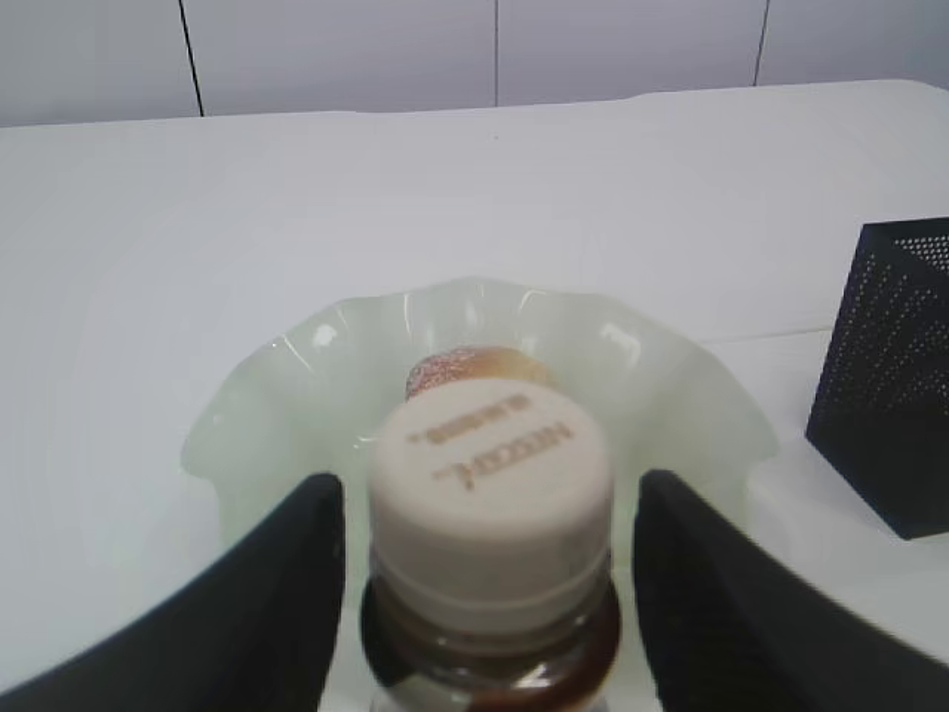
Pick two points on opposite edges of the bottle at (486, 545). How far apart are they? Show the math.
Actual size: about 2.8 cm
Endpoints: (372, 545), (608, 545)
Size in the image = 608 - 372 = 236 px
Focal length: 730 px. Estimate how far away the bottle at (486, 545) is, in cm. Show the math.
Depth = focal length * actual size / size in the image = 730 * 2.8 / 236 = 8.7 cm
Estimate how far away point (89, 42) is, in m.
0.897
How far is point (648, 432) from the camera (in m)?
0.321
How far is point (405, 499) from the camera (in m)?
0.085
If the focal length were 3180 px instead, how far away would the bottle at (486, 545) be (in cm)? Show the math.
Depth = focal length * actual size / size in the image = 3180 * 2.8 / 236 = 37.7 cm
